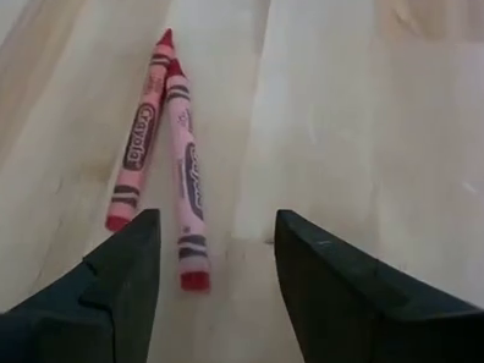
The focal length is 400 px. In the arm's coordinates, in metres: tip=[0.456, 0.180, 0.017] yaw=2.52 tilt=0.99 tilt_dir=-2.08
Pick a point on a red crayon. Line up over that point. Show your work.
Red crayon: at (192, 242)
Spot straight below the gripper: (229, 253)
Gap right in the image ≈ -0.011 m
Gap up in the image ≈ 0.001 m
Image right, in the arm's axes = (cos(yaw), sin(yaw)) = (cos(2.52), sin(2.52)) = (-0.813, 0.582)
Image up, in the arm's axes = (-sin(yaw), cos(yaw)) = (-0.582, -0.813)
Move = gap right × image right + gap up × image up = -0.011 × (-0.813, 0.582) + 0.001 × (-0.582, -0.813) = (0.008, -0.007) m
New position = tip + move = (0.456, 0.180) + (0.008, -0.007) = (0.464, 0.173) m
Distance to move = √(0.008² + (-0.007)²) = 0.011 m
Lined up to begin with (within 0.02 m)? 0.011 < 0.02, so yes
